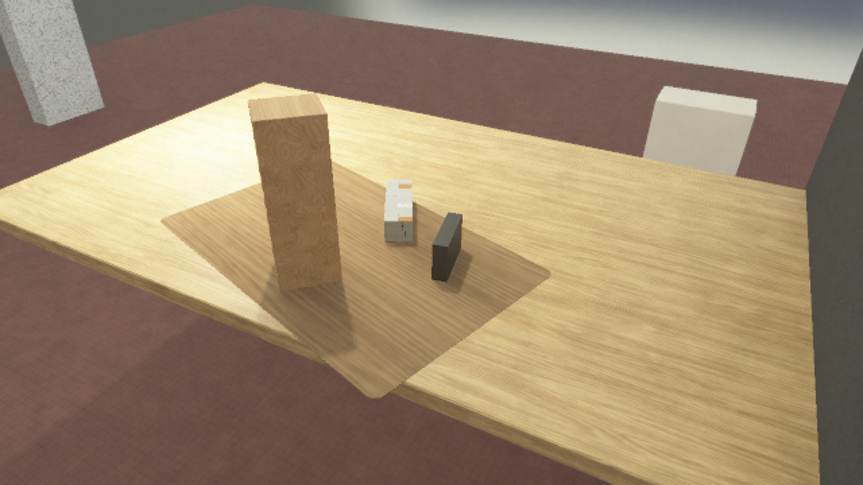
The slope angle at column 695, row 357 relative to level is 0 deg.
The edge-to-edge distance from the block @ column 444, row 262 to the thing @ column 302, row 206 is 132 mm.
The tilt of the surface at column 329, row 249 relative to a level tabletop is 90 deg.
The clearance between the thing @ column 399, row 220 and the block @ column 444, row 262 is 56 mm.
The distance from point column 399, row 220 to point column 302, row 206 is 196 mm.
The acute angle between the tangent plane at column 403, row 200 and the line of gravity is 90 deg.
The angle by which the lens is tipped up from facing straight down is 57 deg.
